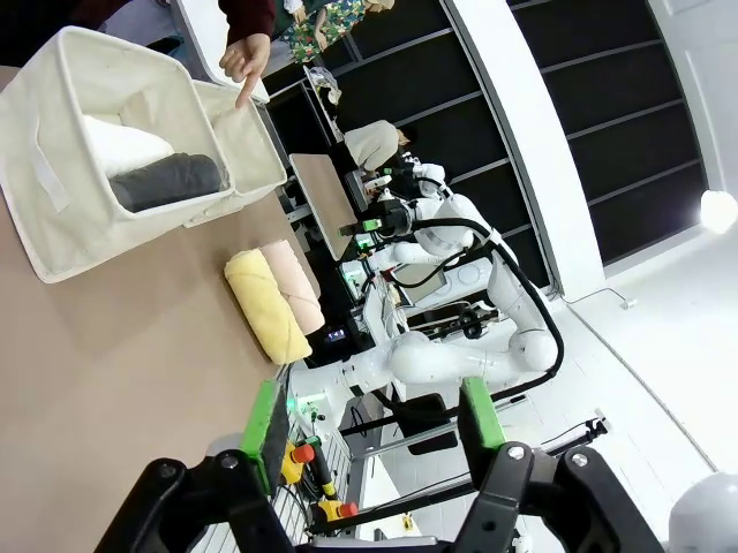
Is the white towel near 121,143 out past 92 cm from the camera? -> nope
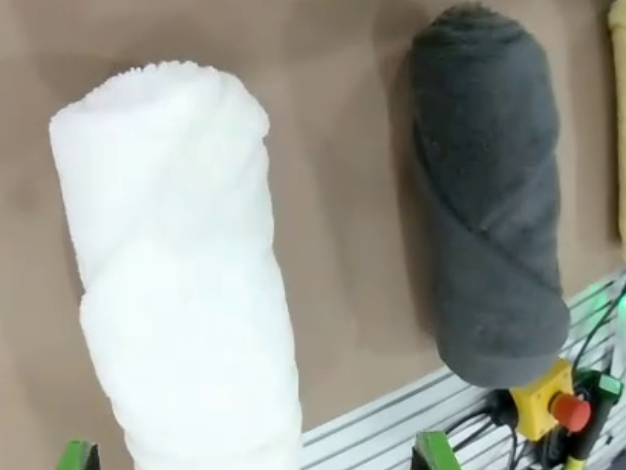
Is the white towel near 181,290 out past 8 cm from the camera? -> yep
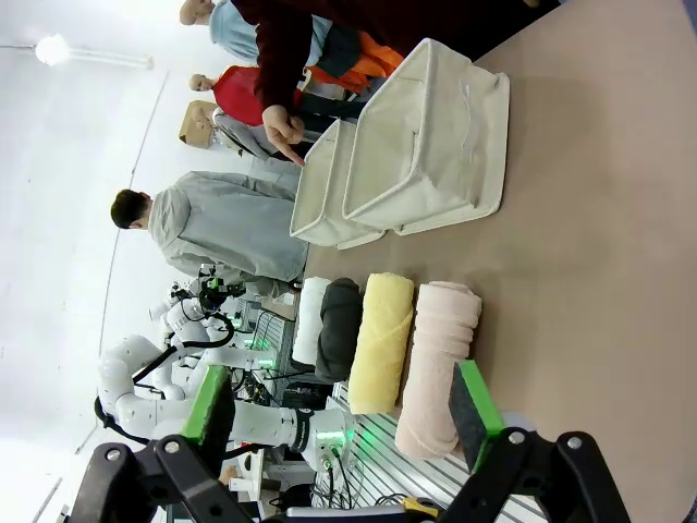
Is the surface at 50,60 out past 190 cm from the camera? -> yep
